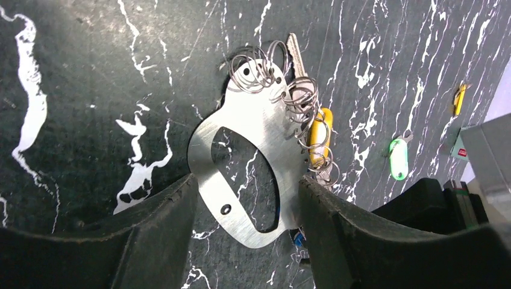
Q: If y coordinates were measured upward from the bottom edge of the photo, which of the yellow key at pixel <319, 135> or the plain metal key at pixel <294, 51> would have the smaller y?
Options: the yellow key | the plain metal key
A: the yellow key
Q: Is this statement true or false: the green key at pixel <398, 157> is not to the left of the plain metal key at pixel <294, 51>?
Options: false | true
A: true
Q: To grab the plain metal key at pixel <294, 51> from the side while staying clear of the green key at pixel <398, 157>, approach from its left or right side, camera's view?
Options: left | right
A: left
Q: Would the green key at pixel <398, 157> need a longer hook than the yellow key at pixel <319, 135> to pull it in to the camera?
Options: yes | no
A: yes
